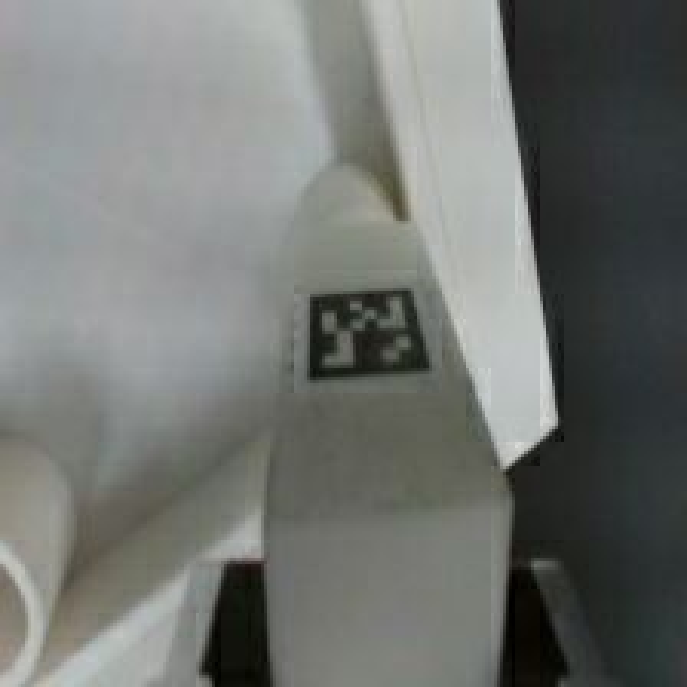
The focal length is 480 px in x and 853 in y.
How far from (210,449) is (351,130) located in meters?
0.075

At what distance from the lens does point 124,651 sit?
0.480 ft

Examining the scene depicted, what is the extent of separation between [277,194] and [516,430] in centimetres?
8.1

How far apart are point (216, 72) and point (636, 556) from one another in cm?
19.0

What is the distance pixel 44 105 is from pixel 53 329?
38 mm

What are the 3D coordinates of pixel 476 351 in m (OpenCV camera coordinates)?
(0.036, 0.002, 0.135)

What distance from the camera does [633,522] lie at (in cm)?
19.3

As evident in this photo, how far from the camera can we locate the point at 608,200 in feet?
0.524

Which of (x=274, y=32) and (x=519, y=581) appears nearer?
(x=519, y=581)

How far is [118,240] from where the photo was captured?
14.3cm

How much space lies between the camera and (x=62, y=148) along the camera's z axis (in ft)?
0.444

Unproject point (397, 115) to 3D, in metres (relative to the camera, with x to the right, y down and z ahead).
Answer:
(0.012, -0.030, 0.118)

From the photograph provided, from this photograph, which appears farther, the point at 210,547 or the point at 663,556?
the point at 663,556

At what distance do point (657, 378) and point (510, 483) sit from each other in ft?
0.188

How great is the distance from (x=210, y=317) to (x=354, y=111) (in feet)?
0.187

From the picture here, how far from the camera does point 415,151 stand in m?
0.120

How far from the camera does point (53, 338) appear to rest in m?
0.148

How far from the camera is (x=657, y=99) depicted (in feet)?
0.504

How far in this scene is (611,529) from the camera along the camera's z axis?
19.3cm

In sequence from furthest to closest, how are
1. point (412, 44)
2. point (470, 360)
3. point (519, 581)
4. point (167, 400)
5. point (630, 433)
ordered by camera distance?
point (630, 433) > point (167, 400) > point (470, 360) > point (412, 44) > point (519, 581)

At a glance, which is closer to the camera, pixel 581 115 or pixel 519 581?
pixel 519 581

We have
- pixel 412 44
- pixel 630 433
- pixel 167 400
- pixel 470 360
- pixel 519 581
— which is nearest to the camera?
pixel 519 581

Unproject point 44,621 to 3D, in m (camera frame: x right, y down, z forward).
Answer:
(-0.089, 0.047, 0.142)
